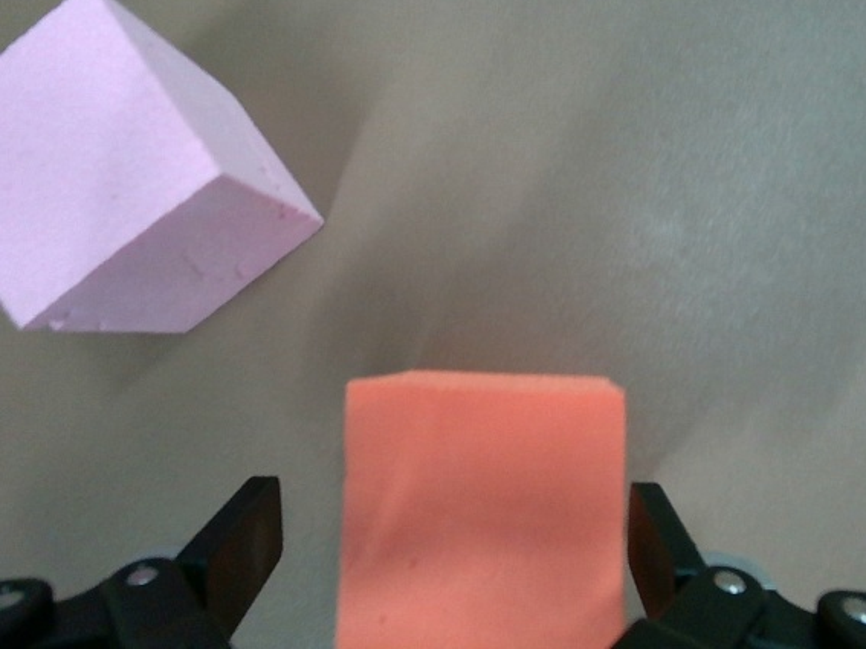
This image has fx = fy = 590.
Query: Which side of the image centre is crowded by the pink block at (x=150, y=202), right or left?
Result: Left.
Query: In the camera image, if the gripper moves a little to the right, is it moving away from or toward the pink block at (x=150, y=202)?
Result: Away from.
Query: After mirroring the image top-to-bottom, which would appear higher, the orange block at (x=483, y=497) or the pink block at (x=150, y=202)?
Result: The orange block.
